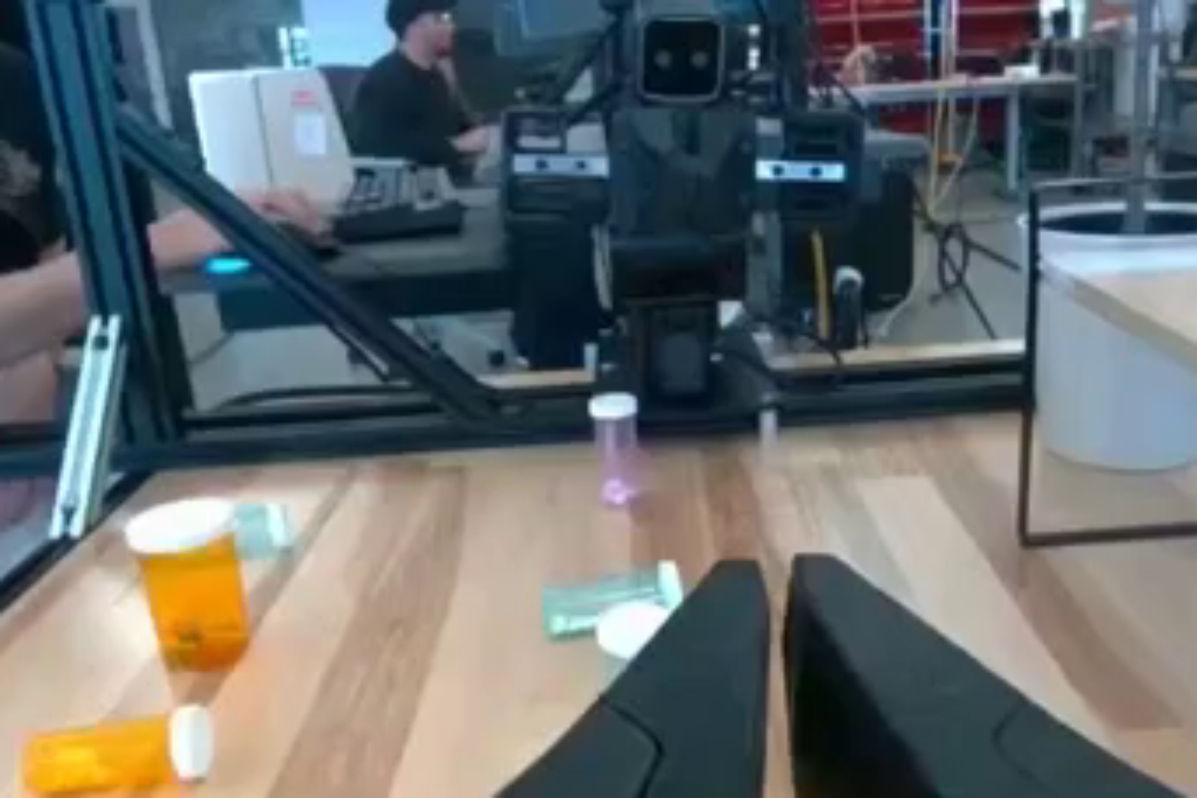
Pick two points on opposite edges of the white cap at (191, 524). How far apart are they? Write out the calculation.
Actual size ≈ 4.5 cm
Edges: (126, 536), (233, 518)
Size in pixels = √((233 − 126)² + (536 − 518)²) = 109 px
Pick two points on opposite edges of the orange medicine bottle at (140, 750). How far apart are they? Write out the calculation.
Actual size ≈ 7.0 cm
Edges: (21, 770), (214, 738)
Size in pixels = √((214 − 21)² + (770 − 738)²) = 196 px
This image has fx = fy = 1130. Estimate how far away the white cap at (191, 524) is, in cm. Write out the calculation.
Depth = focal length × actual size / size in pixels = 1130 × 4.5 / 109 = 46.7 cm
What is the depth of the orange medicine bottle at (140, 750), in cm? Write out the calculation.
Depth = focal length × actual size / size in pixels = 1130 × 7.0 / 196 = 40.4 cm
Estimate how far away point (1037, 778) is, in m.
0.063
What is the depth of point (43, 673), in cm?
51.4
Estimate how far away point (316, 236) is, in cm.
115.3
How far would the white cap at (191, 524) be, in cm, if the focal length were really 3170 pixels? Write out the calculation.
Depth = focal length × actual size / size in pixels = 3170 × 4.5 / 109 = 130.9 cm
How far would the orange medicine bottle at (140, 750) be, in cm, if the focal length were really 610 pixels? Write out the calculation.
Depth = focal length × actual size / size in pixels = 610 × 7.0 / 196 = 21.8 cm
